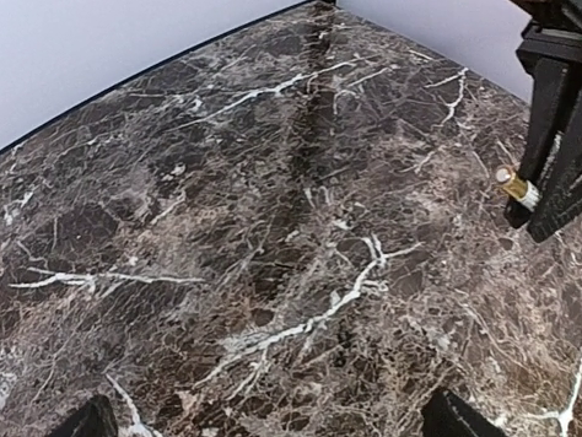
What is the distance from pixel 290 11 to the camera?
2.119ft

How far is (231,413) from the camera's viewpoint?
26.8 centimetres

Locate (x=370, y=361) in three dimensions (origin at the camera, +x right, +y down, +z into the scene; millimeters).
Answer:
(60, 107, 301)

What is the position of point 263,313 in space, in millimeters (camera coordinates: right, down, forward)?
(-21, 73, 318)

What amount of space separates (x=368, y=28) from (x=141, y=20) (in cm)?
36.1

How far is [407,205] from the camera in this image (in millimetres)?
400

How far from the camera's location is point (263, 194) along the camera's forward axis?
39.1 cm

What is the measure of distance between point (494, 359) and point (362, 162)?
0.232 metres

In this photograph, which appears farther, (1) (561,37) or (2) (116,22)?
(2) (116,22)

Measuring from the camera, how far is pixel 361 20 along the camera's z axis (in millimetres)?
650

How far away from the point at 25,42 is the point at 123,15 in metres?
0.134

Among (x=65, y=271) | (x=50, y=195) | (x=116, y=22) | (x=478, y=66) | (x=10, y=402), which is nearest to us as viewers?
(x=10, y=402)

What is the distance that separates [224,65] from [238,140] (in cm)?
15.1

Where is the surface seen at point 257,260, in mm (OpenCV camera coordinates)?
(-28, 35, 347)

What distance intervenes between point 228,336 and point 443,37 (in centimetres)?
62.5

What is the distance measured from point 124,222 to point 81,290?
75 mm

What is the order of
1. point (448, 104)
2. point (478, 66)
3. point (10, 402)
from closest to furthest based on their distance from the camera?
point (10, 402) → point (448, 104) → point (478, 66)

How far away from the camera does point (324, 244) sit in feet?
1.192

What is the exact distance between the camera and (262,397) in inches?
10.92

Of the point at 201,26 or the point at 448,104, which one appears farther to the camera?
the point at 201,26

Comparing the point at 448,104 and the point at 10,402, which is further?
the point at 448,104

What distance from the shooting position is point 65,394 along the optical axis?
0.842 ft

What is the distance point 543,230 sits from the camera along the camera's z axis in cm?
16.6
